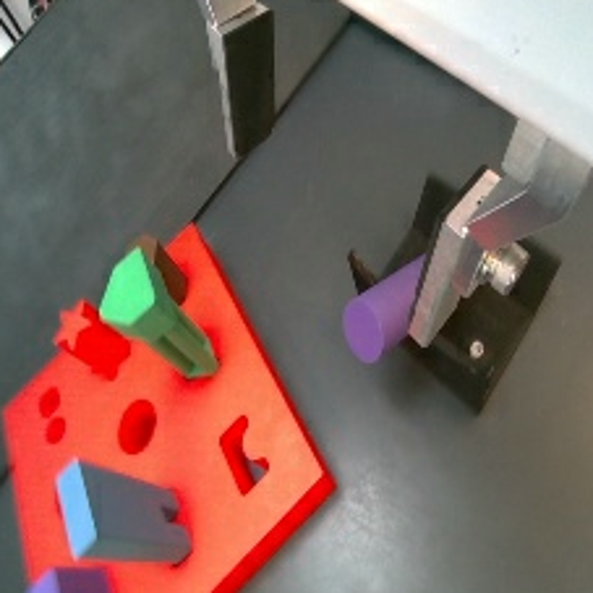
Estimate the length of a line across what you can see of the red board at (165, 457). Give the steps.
True size: about 24.8 cm
Endpoints: (63, 353), (266, 560)
Size in pixels = sqrt((266 - 63)^2 + (560 - 353)^2) = 290 px
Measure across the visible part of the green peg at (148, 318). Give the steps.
True size: about 9.9 cm
Endpoints: (113, 273), (194, 375)
Size in pixels = sqrt((194 - 113)^2 + (375 - 273)^2) = 130 px
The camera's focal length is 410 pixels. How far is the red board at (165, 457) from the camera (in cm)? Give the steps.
Distance = focal length * true size / size in pixels = 410 * 24.8 / 290 = 35.1 cm
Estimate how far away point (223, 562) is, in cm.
28.9
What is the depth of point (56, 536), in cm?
33.3
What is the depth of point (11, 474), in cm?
42.9
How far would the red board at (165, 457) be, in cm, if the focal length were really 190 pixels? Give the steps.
Distance = focal length * true size / size in pixels = 190 * 24.8 / 290 = 16.2 cm
